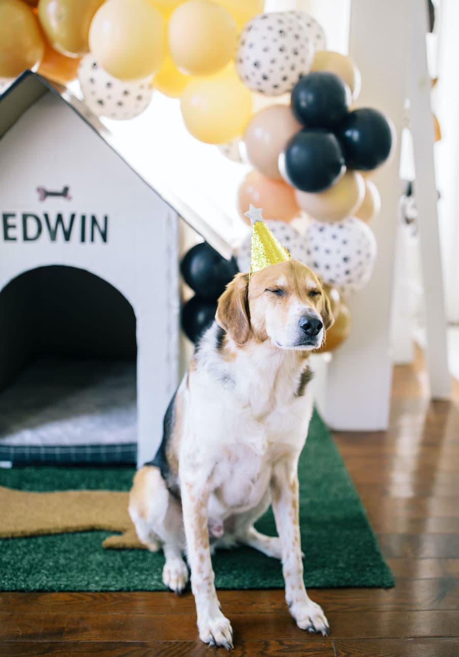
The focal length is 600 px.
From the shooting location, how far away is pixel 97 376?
3572 mm

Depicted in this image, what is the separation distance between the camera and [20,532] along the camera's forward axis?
2.22 metres

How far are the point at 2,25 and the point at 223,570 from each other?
2.19 meters

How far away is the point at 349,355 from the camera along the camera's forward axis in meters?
3.13

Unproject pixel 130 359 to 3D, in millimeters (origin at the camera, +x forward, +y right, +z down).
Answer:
(3904, -650, 202)

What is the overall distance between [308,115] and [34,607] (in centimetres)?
199

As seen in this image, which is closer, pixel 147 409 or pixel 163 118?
pixel 147 409

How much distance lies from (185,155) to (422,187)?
4.75 feet

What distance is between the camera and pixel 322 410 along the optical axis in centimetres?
338

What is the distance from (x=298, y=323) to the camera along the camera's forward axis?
4.93ft

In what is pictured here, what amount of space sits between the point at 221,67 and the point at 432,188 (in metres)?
1.54

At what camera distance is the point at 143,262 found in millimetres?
2510

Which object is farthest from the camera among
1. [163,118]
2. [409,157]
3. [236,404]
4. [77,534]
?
[409,157]

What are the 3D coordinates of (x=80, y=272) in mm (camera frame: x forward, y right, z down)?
(3678, -918, -348)

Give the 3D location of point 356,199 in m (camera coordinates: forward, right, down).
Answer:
(2.44, 0.52, -0.53)

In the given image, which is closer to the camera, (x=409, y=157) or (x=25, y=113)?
(x=25, y=113)

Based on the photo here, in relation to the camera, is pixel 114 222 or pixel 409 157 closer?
pixel 114 222

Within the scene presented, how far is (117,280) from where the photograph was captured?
254 cm

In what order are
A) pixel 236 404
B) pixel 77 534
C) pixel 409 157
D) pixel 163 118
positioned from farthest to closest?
pixel 409 157
pixel 163 118
pixel 77 534
pixel 236 404

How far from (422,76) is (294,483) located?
2.36m

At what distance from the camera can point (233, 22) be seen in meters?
2.36

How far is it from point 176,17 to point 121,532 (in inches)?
78.1

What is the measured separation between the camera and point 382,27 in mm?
2771
